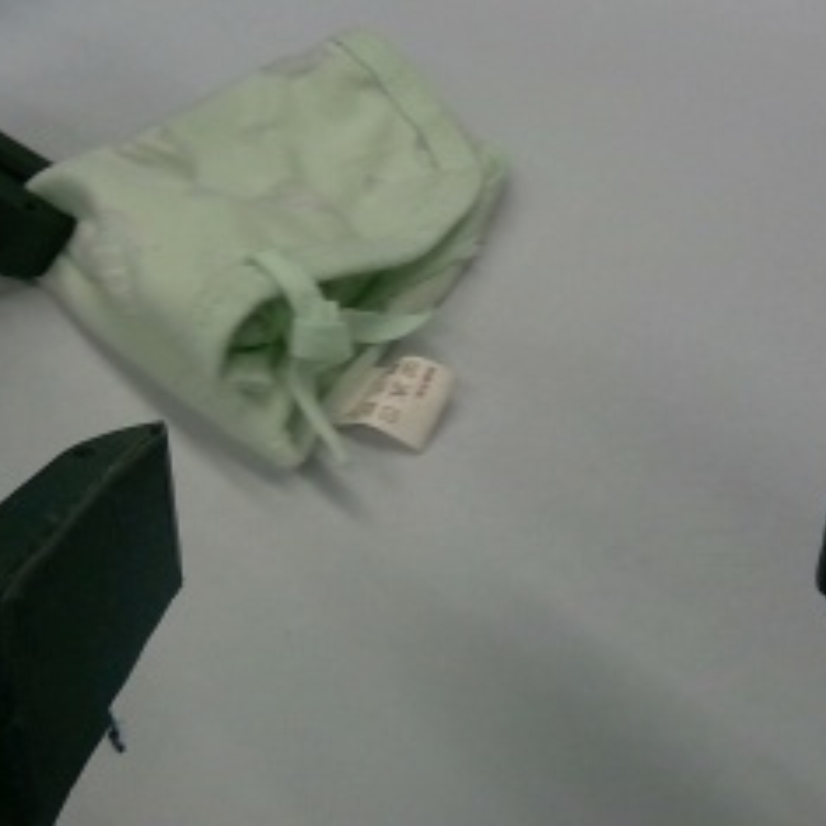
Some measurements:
Which object, the small white tag or the garment at (285,218), has the smaller real-world dimensions?
the small white tag
Considering only the image's vertical axis, to reach the small white tag, which way does the garment at (285,218) need to move?
down
